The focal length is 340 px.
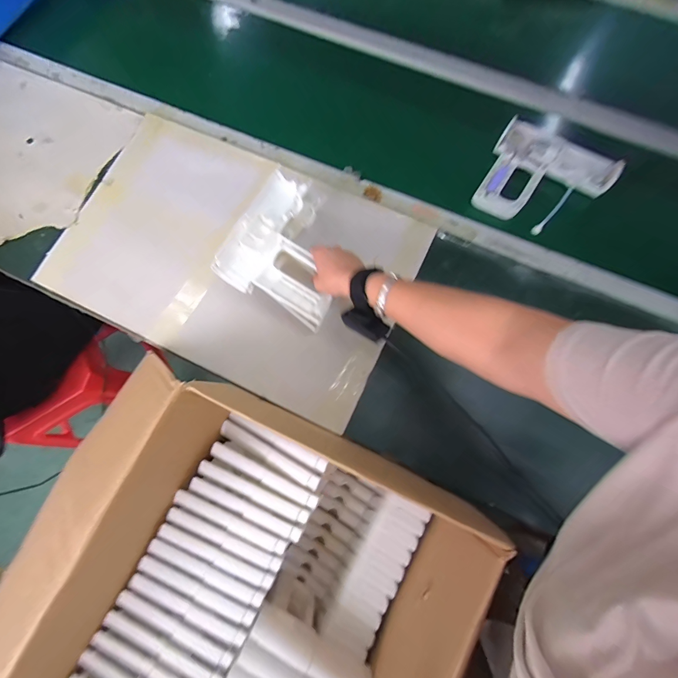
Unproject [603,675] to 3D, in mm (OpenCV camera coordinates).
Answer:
(140, 178, 179)

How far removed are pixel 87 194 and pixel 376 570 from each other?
894 millimetres

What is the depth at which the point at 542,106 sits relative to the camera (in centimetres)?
69.3

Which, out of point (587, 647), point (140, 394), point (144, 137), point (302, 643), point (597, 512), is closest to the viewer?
point (587, 647)

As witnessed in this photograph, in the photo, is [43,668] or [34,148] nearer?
[43,668]

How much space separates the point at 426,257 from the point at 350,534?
597mm

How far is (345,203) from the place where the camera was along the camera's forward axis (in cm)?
59.9

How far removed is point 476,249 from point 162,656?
0.833 m

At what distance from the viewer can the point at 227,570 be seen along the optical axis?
1.820 feet

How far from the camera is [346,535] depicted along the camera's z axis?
730 millimetres

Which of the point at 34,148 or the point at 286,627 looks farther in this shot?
the point at 34,148

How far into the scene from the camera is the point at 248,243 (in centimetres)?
53.2

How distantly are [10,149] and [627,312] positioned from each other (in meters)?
1.218

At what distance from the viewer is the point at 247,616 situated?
0.544 meters

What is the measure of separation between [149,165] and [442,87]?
25.06 inches

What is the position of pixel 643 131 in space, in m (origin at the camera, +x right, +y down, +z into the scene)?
(0.601, -0.410, 0.668)

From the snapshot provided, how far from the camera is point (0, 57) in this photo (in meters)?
0.737

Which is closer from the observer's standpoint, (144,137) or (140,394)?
(140,394)

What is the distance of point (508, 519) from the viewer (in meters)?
0.502

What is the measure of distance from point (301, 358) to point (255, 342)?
0.269ft

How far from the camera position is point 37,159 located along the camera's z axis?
690 mm

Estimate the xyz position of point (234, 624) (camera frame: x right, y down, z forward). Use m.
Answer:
(-0.166, 0.455, 0.540)

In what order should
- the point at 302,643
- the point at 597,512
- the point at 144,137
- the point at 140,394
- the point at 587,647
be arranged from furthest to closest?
the point at 144,137 > the point at 302,643 > the point at 140,394 > the point at 597,512 > the point at 587,647
